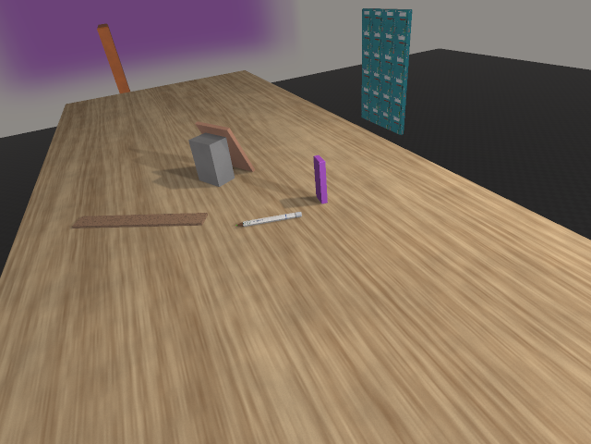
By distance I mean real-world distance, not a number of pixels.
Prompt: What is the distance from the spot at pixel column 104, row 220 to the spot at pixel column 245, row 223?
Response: 8.3 inches

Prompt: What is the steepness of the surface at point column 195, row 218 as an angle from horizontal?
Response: 2°

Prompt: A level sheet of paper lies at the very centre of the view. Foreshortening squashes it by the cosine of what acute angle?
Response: 56°

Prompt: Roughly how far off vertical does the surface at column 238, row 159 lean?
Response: 23°

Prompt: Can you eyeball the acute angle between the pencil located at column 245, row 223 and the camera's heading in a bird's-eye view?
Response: 84°

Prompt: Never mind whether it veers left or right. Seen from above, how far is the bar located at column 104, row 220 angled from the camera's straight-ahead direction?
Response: 81°

